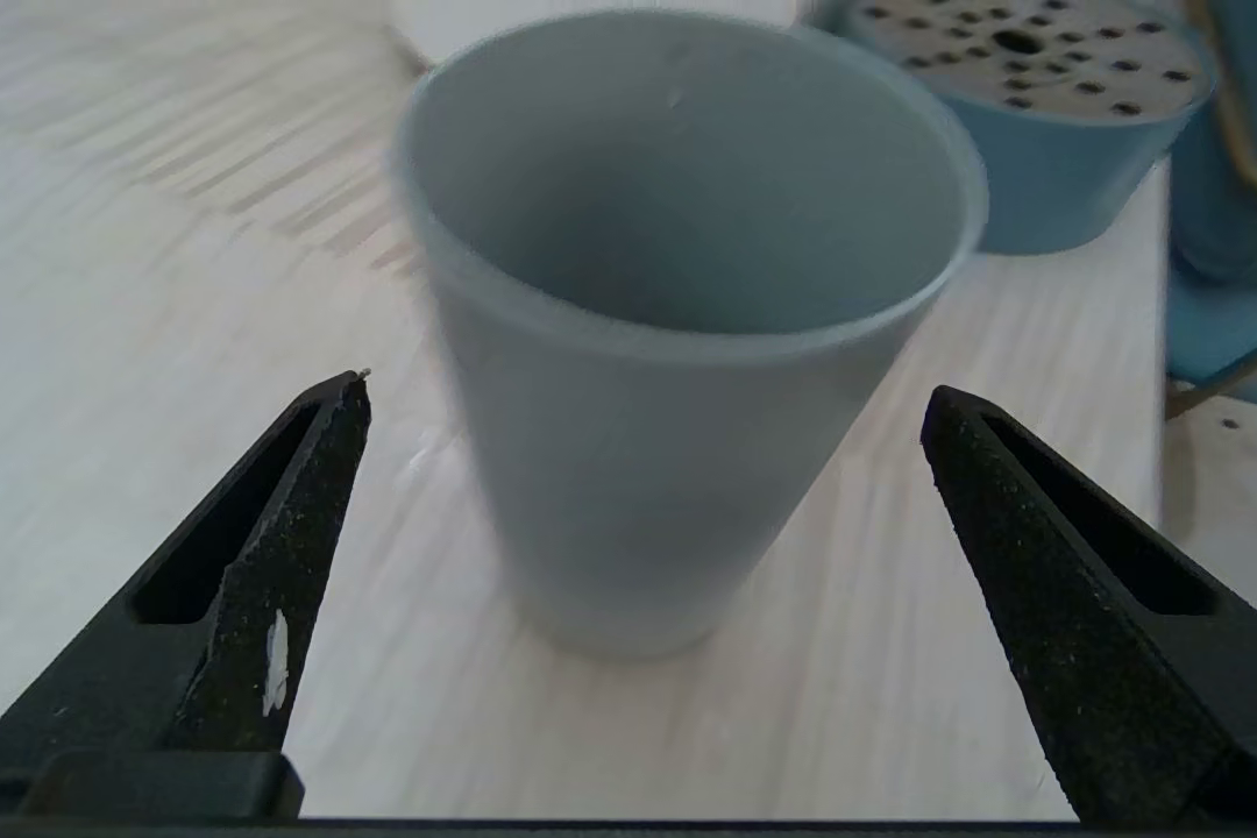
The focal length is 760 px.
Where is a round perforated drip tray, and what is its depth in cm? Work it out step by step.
Location: (1086, 59)
Edge pixels: (897, 60), (1200, 60)
Size in the image = 1200 - 897 = 303 px
Real size ≈ 10.6 cm
Depth = focal length · real size / size in the image = 760 · 10.6 / 303 = 26.6 cm
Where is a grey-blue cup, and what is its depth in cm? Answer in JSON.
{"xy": [694, 184], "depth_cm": 14.2}
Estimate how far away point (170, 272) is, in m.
0.247
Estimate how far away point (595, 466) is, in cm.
10.6
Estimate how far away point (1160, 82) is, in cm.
25.1
